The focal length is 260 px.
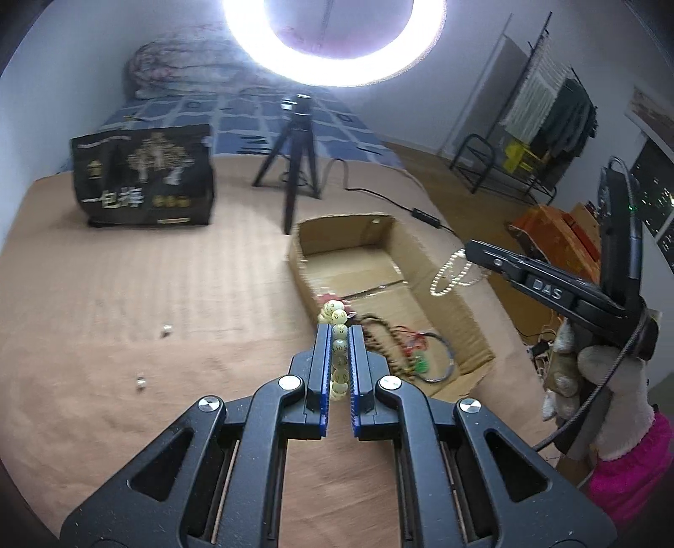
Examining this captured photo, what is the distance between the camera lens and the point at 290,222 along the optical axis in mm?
388

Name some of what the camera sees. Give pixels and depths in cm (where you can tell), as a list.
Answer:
- black printed bag (143, 186): 27.0 cm
- open cardboard box (449, 318): 32.1 cm
- tripod (297, 160): 34.5 cm
- pale yellow bead bracelet (339, 348)

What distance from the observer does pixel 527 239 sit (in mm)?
1367

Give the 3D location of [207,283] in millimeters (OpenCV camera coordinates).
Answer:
(-160, 21, 288)

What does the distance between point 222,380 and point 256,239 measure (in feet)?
0.666

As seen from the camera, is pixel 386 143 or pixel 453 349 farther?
pixel 386 143

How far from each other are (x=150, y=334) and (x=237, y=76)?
1010mm

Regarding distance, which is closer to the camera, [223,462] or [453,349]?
[223,462]

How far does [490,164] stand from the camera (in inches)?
58.62

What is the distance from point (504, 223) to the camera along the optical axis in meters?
1.557

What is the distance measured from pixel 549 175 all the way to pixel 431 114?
1.342 meters

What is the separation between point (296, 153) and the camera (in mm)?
339

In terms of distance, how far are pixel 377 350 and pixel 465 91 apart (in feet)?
7.037

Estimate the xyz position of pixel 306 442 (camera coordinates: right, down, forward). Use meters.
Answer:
(-0.030, 0.171, 0.208)

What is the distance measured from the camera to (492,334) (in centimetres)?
37.6

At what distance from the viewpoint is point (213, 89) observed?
771mm

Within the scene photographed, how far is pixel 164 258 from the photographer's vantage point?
0.287m

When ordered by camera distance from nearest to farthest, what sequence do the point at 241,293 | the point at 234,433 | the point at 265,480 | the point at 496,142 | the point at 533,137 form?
the point at 265,480, the point at 234,433, the point at 241,293, the point at 533,137, the point at 496,142
